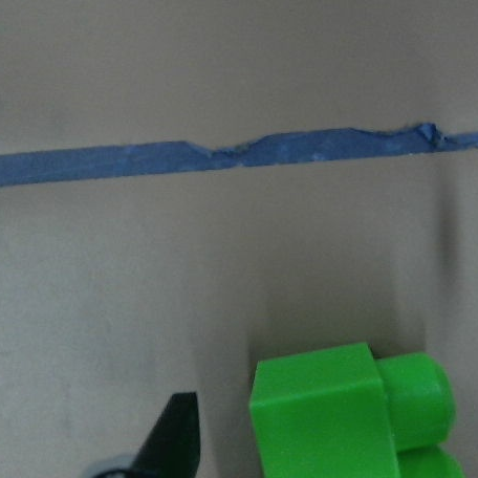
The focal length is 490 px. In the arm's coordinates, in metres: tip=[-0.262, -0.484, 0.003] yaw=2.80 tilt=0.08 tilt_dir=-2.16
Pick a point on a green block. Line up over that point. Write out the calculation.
Green block: at (317, 415)
Going straight down, the gripper lands at: (344, 401)
Error right in the image ≈ -0.010 m
Error up in the image ≈ 0.006 m, ignoring height (the point only appears below the landing spot because of the viewpoint)
Image right, in the arm's axes = (cos(yaw), sin(yaw)) = (cos(2.80), sin(2.80)) = (-0.942, 0.335)
Image up, in the arm's axes = (-sin(yaw), cos(yaw)) = (-0.335, -0.942)
Move = error right × image right + error up × image up = -0.010 × (-0.942, 0.335) + 0.006 × (-0.335, -0.942) = (0.007, -0.009) m
Target = tip + move = (-0.262, -0.484) + (0.007, -0.009) = (-0.255, -0.493) m
Length of the move = √(0.007² + (-0.009)²) = 0.011 m
Lined up already (within 0.02 m)? 0.011 < 0.02, so yes
